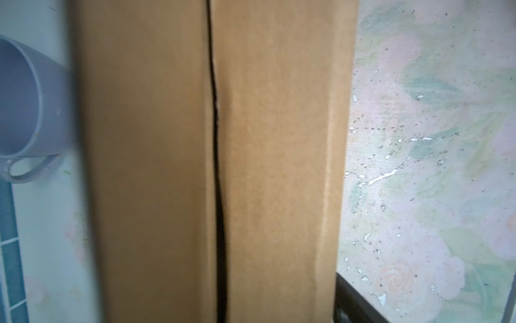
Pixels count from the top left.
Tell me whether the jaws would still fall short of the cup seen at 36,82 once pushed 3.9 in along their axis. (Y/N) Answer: Y
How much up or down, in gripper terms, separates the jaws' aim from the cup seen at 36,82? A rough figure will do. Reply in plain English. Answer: The tool-frame vertical offset from the gripper line to the cup seen at 36,82 comes out to 3 in up.
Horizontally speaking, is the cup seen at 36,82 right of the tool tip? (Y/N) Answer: N
